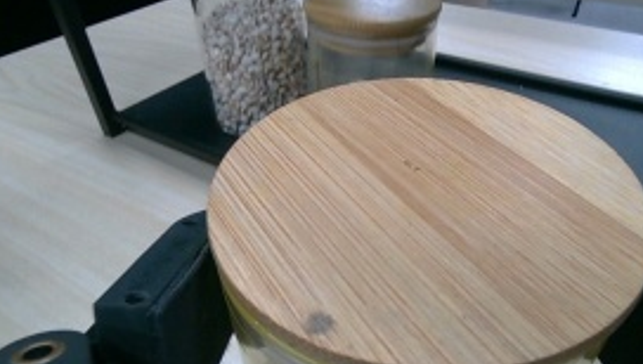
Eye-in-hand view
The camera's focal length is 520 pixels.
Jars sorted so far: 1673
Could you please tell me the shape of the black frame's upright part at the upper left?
Straight and narrow
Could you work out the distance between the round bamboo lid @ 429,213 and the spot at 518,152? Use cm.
about 2.4 cm
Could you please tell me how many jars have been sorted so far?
1673 jars
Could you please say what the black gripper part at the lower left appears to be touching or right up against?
A jar with a wooden lid
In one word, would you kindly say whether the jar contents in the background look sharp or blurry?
Blurry
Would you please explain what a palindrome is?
A palindrome is a word or phrase that reads the same forwards and backwards.
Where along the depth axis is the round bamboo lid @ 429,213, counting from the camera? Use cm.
about 7.9 cm
